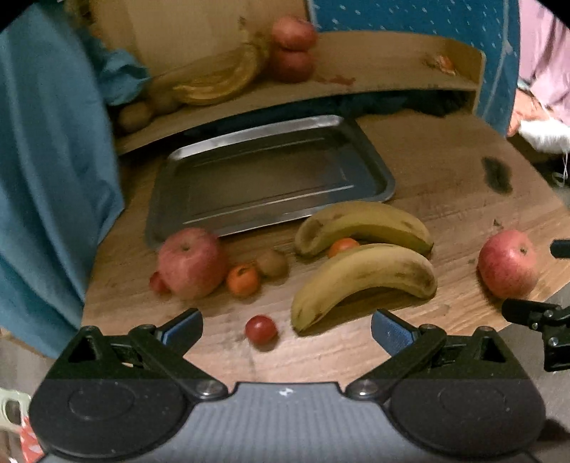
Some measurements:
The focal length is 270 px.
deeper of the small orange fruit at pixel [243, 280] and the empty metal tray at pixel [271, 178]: empty metal tray
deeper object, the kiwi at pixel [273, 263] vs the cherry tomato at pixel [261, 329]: kiwi
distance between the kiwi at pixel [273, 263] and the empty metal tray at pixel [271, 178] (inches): 5.4
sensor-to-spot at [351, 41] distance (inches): 13.9
